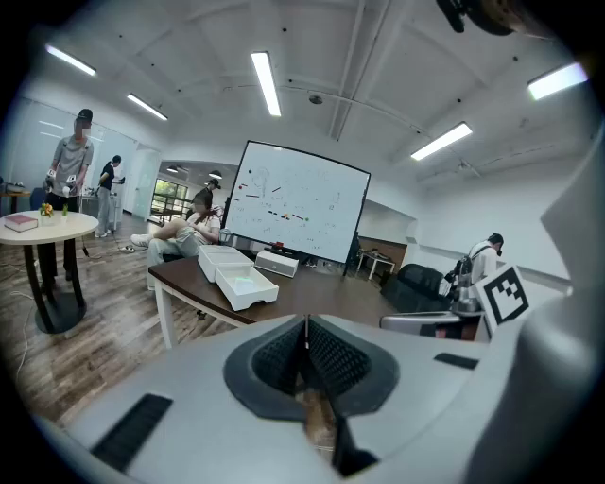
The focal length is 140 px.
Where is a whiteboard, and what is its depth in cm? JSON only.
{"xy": [297, 204], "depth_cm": 121.7}
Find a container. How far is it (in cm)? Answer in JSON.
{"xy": [249, 293], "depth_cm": 42.2}
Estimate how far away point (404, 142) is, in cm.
238.9
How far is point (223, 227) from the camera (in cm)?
122.1
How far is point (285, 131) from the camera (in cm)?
306.2
